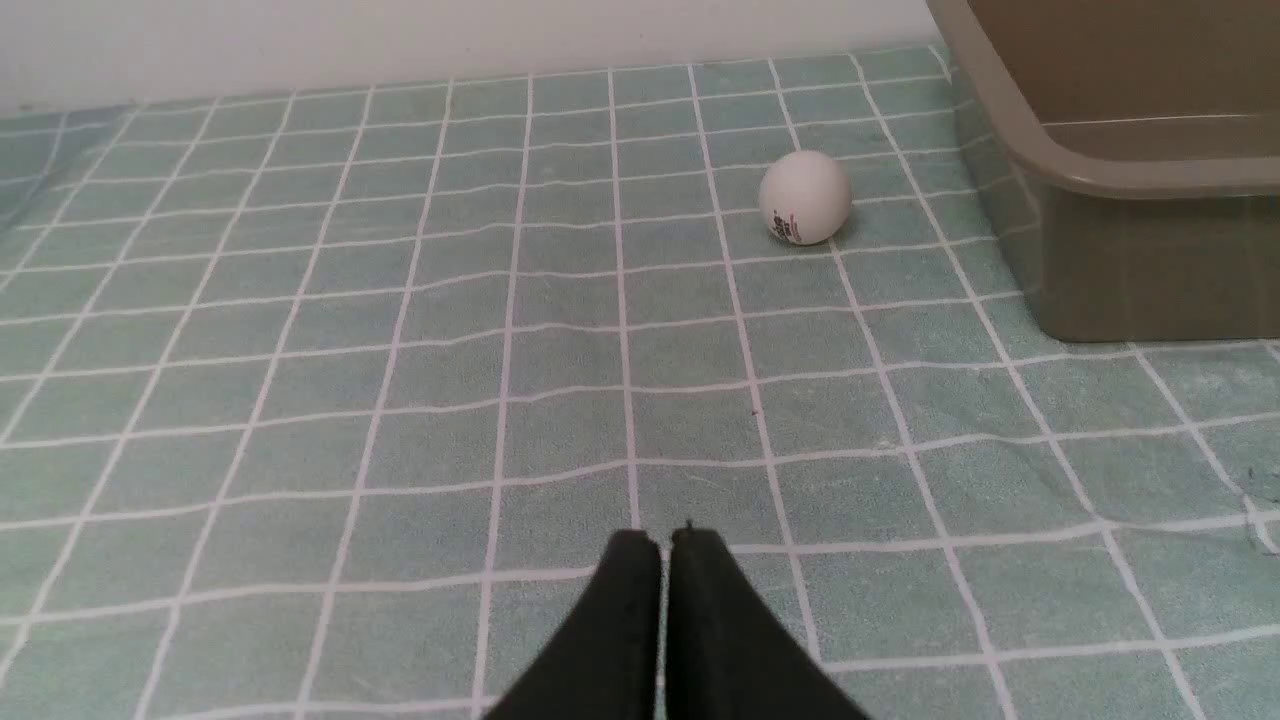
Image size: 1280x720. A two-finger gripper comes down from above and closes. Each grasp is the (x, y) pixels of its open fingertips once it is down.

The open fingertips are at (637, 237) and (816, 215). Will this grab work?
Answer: No

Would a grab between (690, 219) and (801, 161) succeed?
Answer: No

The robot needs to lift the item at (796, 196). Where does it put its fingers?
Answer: [[747, 249], [856, 185]]

